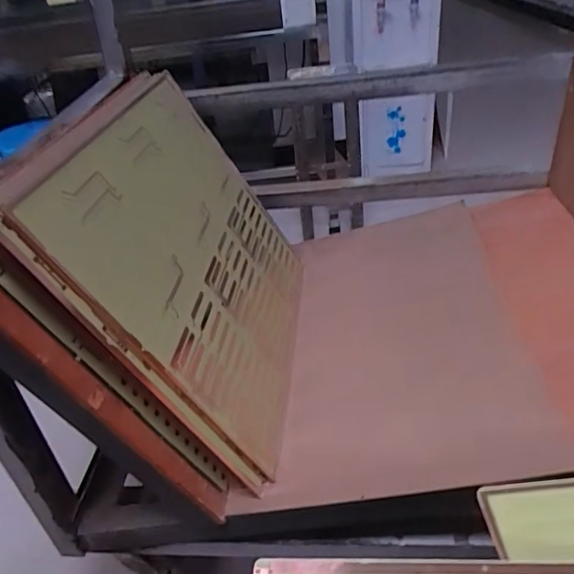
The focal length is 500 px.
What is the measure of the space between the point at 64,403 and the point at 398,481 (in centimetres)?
37.3

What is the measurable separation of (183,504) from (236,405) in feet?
0.44

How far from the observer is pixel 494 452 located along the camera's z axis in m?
0.56

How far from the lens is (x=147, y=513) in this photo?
0.67 m

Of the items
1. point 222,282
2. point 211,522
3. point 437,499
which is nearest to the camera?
point 437,499

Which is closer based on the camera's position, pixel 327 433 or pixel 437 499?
pixel 437 499

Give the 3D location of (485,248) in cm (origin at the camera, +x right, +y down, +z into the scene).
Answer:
(34.9, -6.9, 89.4)

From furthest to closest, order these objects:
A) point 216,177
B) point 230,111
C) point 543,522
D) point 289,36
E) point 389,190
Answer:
point 230,111 > point 289,36 > point 389,190 > point 216,177 > point 543,522

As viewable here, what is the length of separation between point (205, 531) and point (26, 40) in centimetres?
126.8

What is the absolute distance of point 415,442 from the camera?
610 mm

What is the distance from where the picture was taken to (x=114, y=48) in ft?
2.87

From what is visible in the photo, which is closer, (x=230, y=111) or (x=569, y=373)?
(x=569, y=373)

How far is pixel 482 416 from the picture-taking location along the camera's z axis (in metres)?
0.60

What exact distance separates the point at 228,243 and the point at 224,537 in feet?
1.38

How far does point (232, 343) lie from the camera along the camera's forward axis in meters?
0.68

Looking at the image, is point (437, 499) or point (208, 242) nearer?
point (437, 499)

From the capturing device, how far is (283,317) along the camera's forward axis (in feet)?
2.76

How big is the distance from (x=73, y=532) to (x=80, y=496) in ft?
0.15

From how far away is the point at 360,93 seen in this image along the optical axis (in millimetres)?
931

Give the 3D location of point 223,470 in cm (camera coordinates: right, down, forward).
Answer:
(-8.2, 23.6, 64.6)

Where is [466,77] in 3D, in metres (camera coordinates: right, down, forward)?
(0.318, -0.371, 0.899)

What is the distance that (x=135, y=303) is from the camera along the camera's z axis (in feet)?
1.82

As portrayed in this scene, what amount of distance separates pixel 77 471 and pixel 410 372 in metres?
0.58
